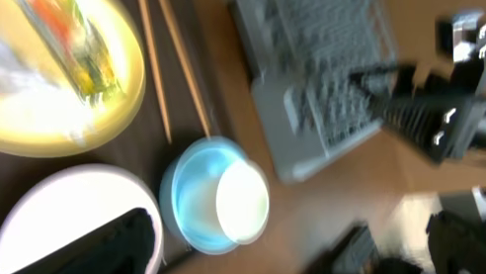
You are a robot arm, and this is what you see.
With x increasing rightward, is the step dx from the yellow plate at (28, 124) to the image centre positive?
yes

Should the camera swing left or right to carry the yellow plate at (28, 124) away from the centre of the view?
right

